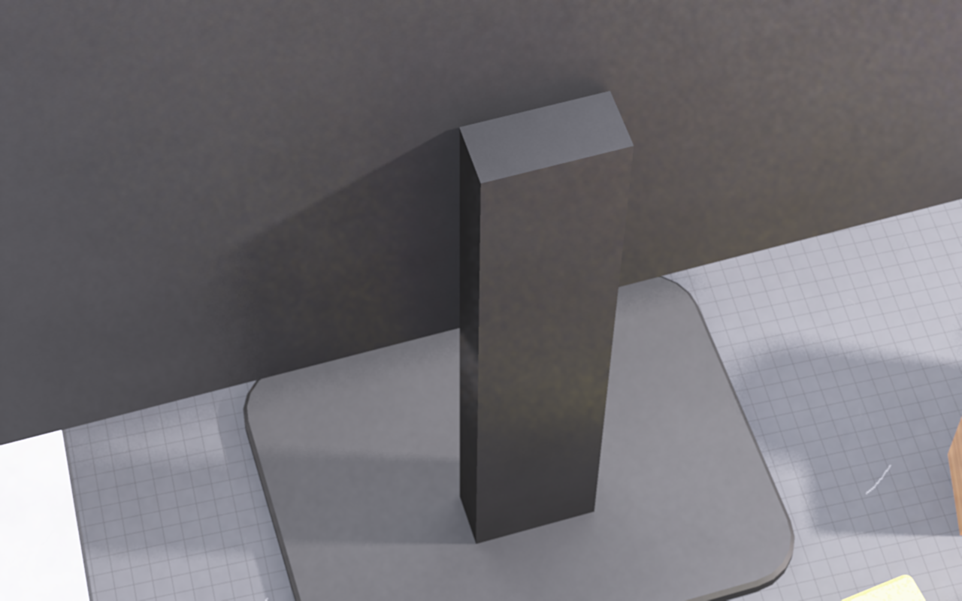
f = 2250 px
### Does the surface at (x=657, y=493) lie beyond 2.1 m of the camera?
no

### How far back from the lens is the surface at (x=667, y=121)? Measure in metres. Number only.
0.816

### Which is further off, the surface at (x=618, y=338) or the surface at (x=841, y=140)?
surface at (x=618, y=338)

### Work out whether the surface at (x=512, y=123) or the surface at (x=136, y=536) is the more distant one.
surface at (x=136, y=536)

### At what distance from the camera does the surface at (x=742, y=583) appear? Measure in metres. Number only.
0.982

